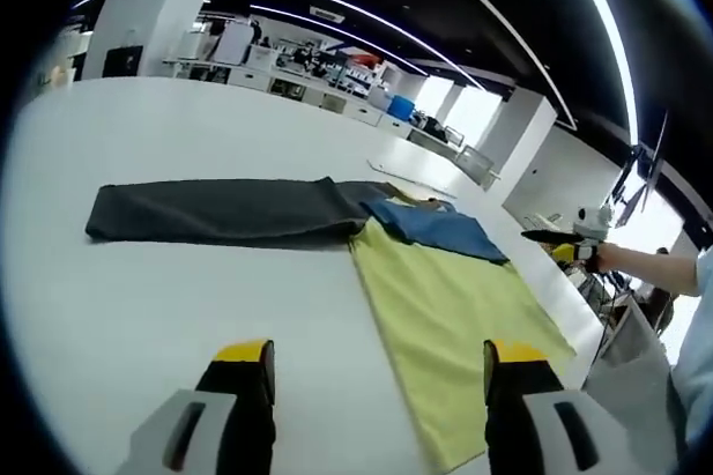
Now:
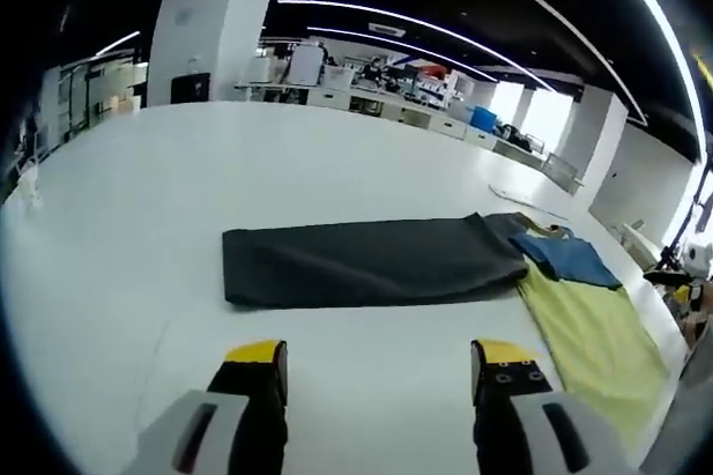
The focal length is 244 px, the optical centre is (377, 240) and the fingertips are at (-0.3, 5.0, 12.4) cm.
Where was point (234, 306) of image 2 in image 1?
[91, 238]
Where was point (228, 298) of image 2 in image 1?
[87, 231]
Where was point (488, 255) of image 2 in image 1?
[325, 212]
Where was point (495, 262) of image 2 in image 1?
[328, 217]
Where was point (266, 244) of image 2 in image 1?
[126, 195]
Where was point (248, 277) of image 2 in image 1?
[107, 217]
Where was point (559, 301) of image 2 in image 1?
[402, 261]
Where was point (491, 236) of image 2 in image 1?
[338, 197]
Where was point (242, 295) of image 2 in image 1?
[98, 229]
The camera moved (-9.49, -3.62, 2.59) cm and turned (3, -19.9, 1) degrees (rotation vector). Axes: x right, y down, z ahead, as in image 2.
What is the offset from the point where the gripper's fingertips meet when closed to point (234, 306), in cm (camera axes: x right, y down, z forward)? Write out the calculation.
Match in image 1: (91, 238)
Lens distortion: too large to triangulate
Depth ≈ 14.5 cm
Right of the camera ≈ -10.0 cm
Down from the camera ≈ 4.7 cm
From the fingertips = (right, down, depth) - fingertips = (-10.0, 4.7, 14.5) - (-0.3, 5.0, 12.4) = (-9.7, -0.3, 2.1) cm
If I closed now, would that point be between the fingertips? no
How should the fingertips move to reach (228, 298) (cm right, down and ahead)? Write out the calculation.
Match in image 1: (87, 231)
Lens distortion: too large to triangulate
Depth ≈ 13.9 cm
Right of the camera ≈ -10.0 cm
Down from the camera ≈ 4.0 cm
From the fingertips = (right, down, depth) - fingertips = (-10.0, 4.0, 13.9) - (-0.3, 5.0, 12.4) = (-9.7, -1.0, 1.5) cm
If I closed now, would that point be between the fingertips? no
